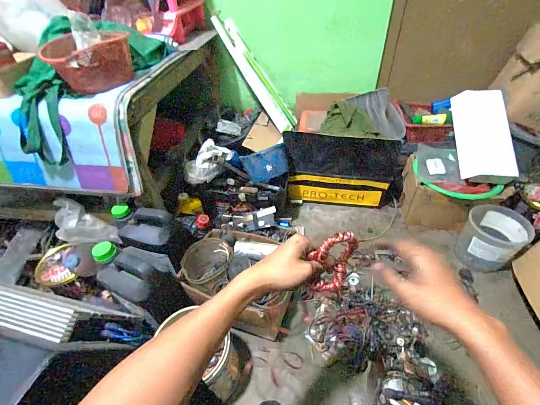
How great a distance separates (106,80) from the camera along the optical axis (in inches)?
27.01

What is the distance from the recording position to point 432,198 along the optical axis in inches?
37.91

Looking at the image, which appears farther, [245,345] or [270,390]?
[245,345]

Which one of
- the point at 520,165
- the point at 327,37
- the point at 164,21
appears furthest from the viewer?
the point at 327,37

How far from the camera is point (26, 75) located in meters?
0.71

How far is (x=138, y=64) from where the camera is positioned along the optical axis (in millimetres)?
765

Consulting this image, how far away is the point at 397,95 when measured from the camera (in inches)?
48.95

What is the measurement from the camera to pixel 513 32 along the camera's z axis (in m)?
0.99

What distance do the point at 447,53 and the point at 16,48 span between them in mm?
1446

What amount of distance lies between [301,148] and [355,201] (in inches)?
12.72

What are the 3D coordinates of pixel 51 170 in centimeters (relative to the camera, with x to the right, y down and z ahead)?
(-55.3, -8.1, 70.8)

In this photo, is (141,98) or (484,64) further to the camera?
(484,64)

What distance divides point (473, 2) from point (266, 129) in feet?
2.87

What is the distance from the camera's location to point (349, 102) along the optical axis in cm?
101.6

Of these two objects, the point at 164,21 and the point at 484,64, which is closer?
the point at 164,21

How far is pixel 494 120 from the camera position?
94.3 cm

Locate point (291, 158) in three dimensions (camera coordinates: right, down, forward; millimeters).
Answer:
(82, -168, 1045)

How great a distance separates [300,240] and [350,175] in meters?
0.80

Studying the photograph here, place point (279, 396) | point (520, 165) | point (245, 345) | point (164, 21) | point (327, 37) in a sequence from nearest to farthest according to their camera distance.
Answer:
point (279, 396)
point (245, 345)
point (164, 21)
point (520, 165)
point (327, 37)

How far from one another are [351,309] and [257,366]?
0.31 metres

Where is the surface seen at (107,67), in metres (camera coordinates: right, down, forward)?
(-0.392, -0.326, 0.674)

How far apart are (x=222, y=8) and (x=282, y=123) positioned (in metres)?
0.51

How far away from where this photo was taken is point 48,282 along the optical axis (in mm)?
827
